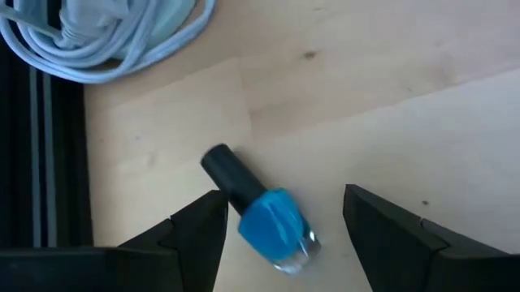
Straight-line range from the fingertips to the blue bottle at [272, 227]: 0.019 m.
